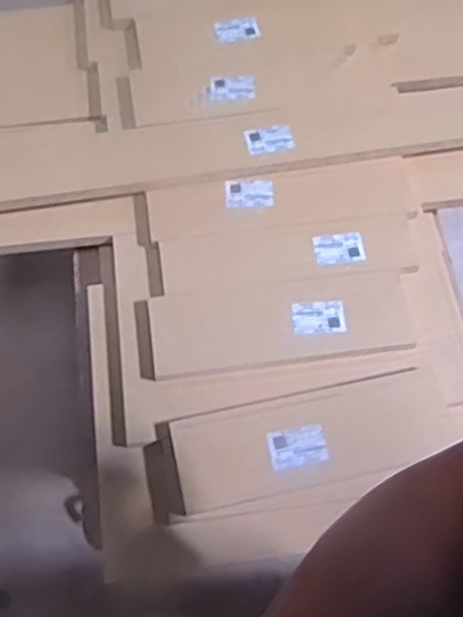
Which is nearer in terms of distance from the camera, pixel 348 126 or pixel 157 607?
pixel 348 126

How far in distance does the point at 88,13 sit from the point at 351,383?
2.088 ft

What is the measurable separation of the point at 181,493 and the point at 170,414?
85 millimetres

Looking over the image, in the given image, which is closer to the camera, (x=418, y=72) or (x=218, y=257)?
(x=218, y=257)

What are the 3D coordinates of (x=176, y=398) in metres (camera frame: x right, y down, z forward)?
(-0.060, 0.098, 0.699)

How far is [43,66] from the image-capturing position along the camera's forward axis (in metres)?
0.916

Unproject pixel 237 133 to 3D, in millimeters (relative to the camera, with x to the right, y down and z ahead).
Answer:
(8, -220, 827)

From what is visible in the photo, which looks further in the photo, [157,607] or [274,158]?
[157,607]

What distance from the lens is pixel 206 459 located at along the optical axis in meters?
0.665

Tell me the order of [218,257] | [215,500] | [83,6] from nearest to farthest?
[215,500]
[218,257]
[83,6]

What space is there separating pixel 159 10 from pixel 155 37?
0.048 m

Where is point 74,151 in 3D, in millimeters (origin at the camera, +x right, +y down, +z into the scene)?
(-200, -199, 836)

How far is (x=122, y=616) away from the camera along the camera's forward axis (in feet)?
3.814

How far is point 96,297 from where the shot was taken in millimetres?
779

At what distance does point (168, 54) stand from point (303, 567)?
723mm

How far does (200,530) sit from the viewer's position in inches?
25.32

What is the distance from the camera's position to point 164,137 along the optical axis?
0.831 metres

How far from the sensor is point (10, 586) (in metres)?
1.202

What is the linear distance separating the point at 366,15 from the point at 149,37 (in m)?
0.308

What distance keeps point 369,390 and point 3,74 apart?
25.98 inches

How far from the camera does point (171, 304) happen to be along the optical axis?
744 millimetres

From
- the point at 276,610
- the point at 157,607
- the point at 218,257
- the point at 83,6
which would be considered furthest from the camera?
the point at 157,607

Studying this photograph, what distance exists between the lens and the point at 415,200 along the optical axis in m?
0.813
